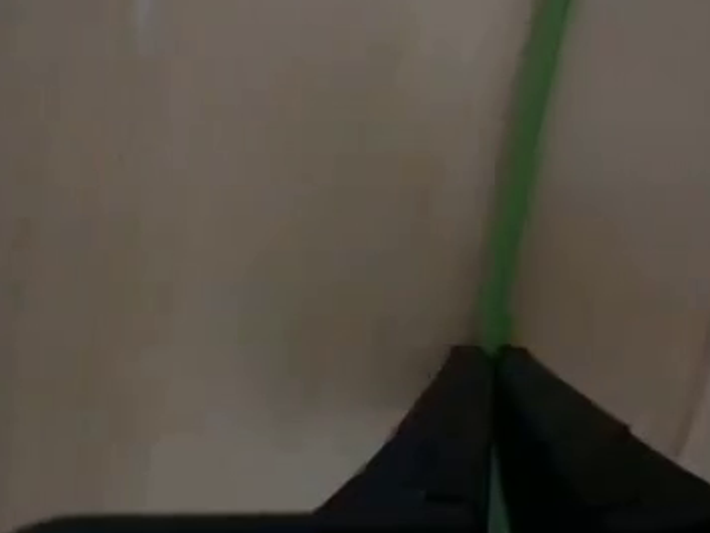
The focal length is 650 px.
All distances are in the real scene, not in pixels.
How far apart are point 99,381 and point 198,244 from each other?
0.089ft

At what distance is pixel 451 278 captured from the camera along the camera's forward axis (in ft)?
0.34

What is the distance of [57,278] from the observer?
103 millimetres

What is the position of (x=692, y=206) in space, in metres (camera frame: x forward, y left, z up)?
(0.104, -0.057, 0.010)

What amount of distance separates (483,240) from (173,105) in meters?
0.05

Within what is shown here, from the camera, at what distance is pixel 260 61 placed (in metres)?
0.10

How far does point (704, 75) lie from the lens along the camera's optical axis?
0.10 metres

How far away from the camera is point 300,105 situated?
0.10m

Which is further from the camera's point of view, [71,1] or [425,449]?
[71,1]

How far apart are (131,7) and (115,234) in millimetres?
32

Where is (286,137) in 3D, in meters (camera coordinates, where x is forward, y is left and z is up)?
(0.099, 0.010, 0.019)

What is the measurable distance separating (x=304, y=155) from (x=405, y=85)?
1.8 cm

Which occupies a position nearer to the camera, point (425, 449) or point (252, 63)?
point (425, 449)

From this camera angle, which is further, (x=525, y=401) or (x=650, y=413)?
(x=650, y=413)

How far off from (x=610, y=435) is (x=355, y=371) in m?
0.05

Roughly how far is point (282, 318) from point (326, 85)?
1.45 inches

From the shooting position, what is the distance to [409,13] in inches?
3.75

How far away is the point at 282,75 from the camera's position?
0.10m

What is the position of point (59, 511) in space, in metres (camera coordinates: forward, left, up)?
(0.112, 0.047, -0.040)

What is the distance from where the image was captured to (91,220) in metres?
0.10

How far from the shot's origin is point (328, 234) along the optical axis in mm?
103
